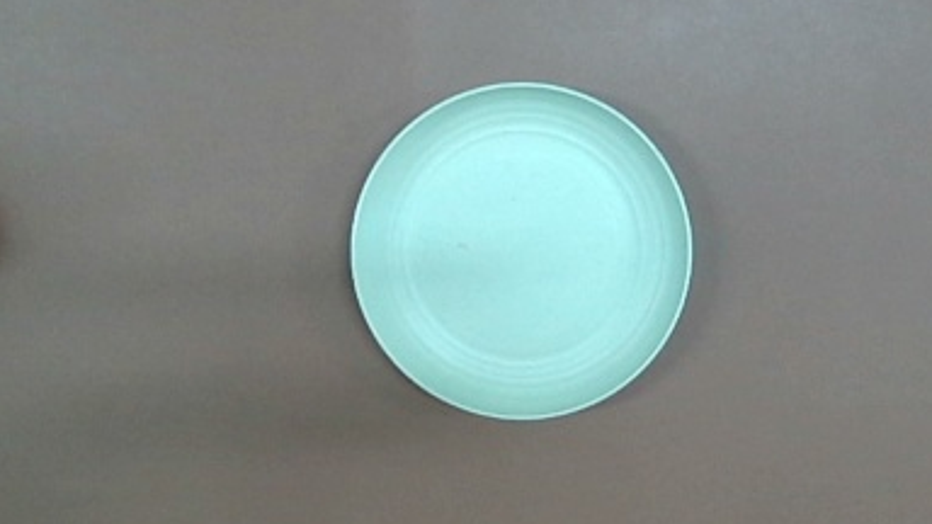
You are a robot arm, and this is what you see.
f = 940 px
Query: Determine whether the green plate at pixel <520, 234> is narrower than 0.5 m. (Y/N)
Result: Y.
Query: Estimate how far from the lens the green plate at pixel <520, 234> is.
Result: About 63.7 cm.
